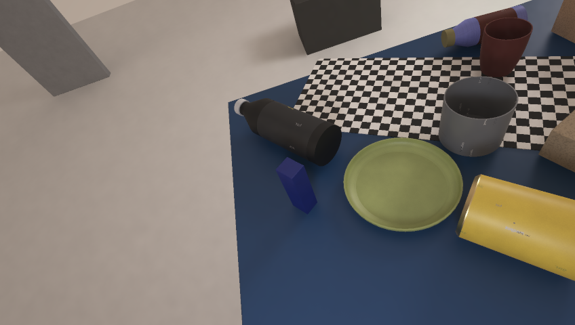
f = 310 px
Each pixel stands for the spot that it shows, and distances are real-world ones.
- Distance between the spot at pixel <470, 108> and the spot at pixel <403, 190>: 0.169 m
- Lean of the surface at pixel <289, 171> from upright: 89 deg
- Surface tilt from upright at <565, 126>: 90 deg
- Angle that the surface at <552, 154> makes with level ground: 90 deg
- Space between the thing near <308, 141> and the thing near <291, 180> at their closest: 0.041 m
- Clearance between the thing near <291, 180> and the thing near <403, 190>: 0.041 m
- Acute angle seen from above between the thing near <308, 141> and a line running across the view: 41 deg
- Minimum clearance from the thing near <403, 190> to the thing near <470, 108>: 0.017 m
